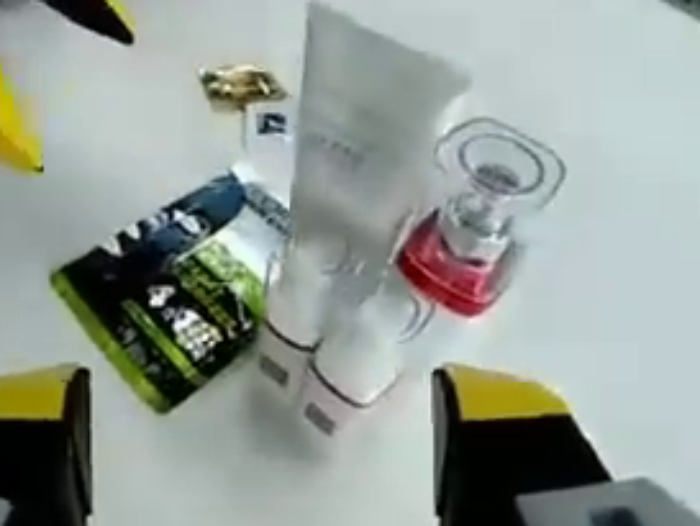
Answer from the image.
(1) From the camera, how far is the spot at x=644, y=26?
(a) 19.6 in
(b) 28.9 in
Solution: b
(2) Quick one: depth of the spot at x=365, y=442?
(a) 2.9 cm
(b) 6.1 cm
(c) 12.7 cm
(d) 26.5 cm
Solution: d
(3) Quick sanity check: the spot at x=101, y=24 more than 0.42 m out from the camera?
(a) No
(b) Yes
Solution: a
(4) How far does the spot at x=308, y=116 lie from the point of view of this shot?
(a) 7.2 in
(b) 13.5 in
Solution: a
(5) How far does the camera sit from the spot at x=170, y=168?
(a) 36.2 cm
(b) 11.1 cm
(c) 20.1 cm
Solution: a
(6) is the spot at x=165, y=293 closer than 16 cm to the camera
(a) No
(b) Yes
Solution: a
